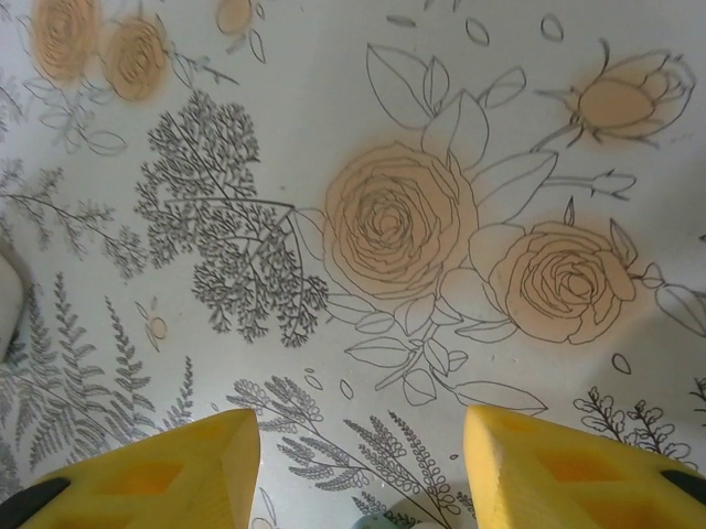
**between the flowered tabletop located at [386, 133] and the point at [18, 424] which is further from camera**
I think the point at [18, 424].

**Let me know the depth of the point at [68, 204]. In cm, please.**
Depth: 16.3 cm.

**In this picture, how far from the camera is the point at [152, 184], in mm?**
Estimated at 143 mm.

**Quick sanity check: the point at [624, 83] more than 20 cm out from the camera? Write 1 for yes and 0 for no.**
0

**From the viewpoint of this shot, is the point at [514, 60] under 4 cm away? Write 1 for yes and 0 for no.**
0

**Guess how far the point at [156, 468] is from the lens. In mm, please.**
Maybe 71 mm.

